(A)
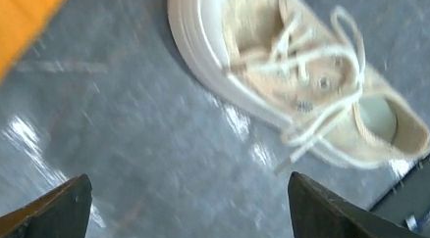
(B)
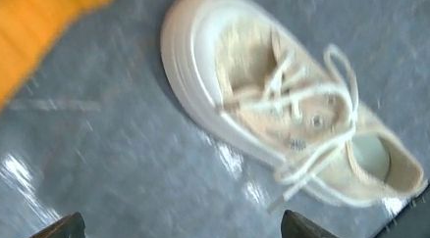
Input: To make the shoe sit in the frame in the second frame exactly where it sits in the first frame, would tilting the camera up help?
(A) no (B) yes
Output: (A) no
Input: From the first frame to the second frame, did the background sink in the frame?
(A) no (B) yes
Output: (B) yes
